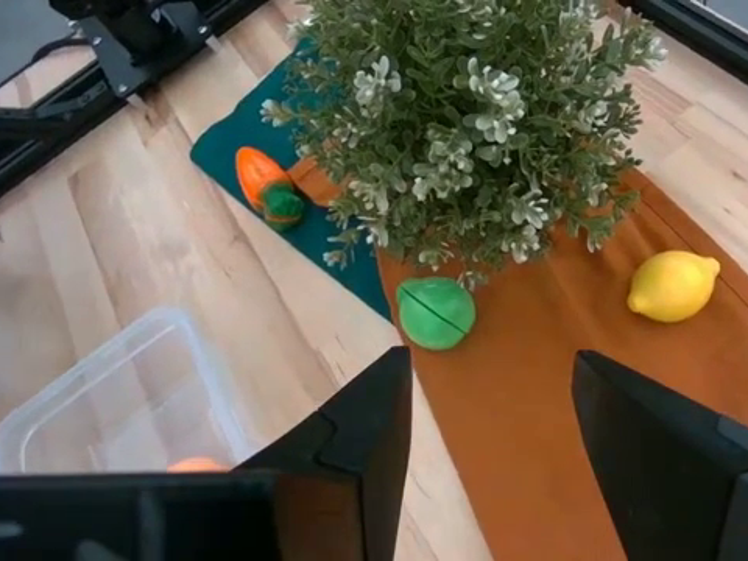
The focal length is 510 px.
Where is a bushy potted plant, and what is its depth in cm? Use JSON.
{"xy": [465, 109], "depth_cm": 23.2}
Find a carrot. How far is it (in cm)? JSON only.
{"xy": [262, 179], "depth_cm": 42.7}
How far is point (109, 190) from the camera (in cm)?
51.8
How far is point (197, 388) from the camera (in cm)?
40.3
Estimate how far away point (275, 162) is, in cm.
44.2
